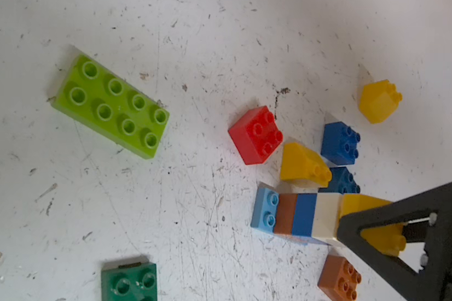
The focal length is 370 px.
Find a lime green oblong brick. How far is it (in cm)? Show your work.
Position in the image: (99, 99)
Opposite edges: (65, 78), (163, 134)
Apparent size = sqrt((163 - 65)**2 + (134 - 78)**2) = 113 px
True size ~ 6.3 cm
Distance = focal length * true size / apparent size = 370 * 6.3 / 113 = 20.6 cm
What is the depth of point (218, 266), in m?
0.27
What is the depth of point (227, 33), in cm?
28.9
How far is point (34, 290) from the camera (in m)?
0.19
